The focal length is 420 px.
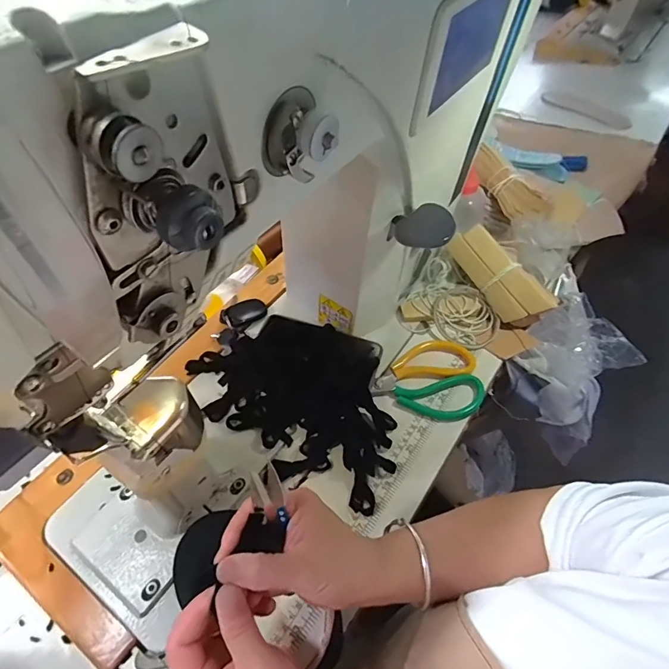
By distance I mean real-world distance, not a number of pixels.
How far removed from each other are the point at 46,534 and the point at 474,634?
1.282ft

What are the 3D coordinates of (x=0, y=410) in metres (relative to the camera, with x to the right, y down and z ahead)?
(-0.122, 0.028, 0.154)

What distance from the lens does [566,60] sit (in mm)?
1050

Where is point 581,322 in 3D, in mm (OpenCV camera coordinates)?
(361, -18, 617)

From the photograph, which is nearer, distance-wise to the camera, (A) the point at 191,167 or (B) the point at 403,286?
(A) the point at 191,167

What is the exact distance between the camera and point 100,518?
40.8 centimetres

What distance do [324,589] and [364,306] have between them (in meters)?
0.305

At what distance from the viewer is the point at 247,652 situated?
26.0cm

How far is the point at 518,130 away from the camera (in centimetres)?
84.2

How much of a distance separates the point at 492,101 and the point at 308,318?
0.318 m

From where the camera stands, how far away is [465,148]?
44.7 centimetres

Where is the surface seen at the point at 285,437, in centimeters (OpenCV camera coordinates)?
(-5.5, 11.5, 47.2)

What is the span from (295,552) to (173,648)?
89 mm

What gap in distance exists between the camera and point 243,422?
0.475 meters

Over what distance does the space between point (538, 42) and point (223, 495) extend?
124.3 cm

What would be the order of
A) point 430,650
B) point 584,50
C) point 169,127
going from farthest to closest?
point 584,50
point 430,650
point 169,127

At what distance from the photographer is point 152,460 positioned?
29.5cm

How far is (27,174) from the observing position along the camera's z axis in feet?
0.403

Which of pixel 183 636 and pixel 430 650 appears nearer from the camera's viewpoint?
pixel 183 636

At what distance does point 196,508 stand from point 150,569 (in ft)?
0.206

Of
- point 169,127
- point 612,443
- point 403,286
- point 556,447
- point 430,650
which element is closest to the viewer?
point 169,127

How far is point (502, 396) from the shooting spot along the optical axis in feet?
2.012

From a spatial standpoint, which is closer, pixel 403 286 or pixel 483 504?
pixel 483 504
